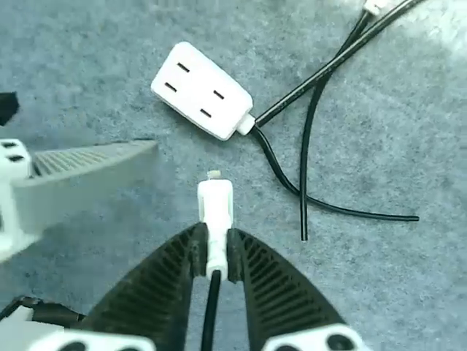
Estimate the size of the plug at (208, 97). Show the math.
Real size ≈ 5.7 cm
Opposite edges: (164, 62), (250, 129)
Size in the image = √((250 − 164)² + (129 − 62)²) = 109 px
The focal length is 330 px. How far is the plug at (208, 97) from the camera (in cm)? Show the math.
Depth = focal length × real size / size in the image = 330 × 5.7 / 109 = 17.3 cm
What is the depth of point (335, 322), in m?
0.08
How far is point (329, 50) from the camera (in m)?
0.18
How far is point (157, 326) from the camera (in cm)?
8.0
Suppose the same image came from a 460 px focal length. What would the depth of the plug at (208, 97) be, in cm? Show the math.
Depth = focal length × real size / size in the image = 460 × 5.7 / 109 = 24.1 cm
